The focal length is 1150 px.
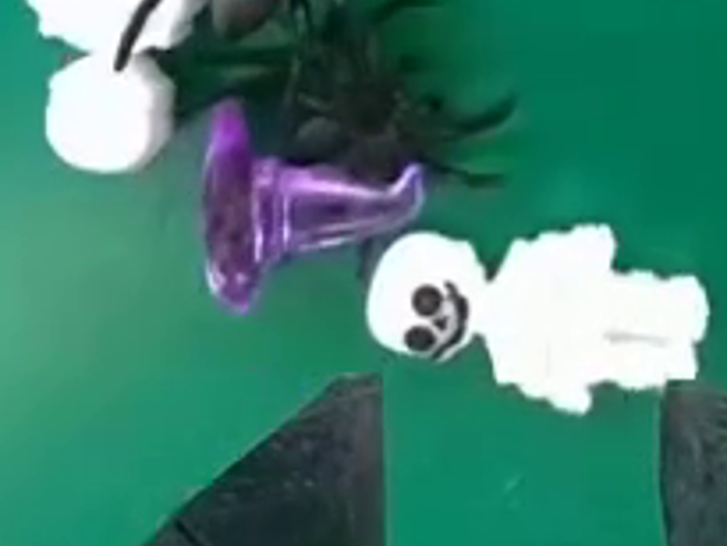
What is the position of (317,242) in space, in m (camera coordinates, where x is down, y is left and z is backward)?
(-0.003, 0.005, -0.125)

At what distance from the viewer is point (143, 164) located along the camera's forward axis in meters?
0.123

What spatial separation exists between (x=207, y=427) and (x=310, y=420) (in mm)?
51

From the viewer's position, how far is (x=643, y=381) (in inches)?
4.96

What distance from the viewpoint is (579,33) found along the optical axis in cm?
11.7

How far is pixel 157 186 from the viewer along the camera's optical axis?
0.132m

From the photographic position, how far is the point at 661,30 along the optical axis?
11.5 cm

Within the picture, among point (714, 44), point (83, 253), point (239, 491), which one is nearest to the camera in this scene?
point (239, 491)

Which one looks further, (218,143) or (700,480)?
(218,143)

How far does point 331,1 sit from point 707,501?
0.060m

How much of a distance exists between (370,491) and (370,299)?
0.130ft

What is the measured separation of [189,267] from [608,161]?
0.050m

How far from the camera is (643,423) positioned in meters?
0.134

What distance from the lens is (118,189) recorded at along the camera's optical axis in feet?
0.435

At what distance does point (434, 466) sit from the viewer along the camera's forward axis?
0.141 meters

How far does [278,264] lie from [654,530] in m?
0.056

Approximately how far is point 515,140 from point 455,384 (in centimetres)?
3.1

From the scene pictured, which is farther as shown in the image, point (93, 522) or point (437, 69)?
point (93, 522)

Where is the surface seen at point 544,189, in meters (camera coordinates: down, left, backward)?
(-0.009, -0.020, -0.124)

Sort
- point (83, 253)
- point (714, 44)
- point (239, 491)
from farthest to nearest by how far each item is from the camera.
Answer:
1. point (83, 253)
2. point (714, 44)
3. point (239, 491)

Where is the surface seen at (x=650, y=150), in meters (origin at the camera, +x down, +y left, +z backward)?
(-0.013, -0.031, -0.120)

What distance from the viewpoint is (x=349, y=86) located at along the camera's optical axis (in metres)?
0.120
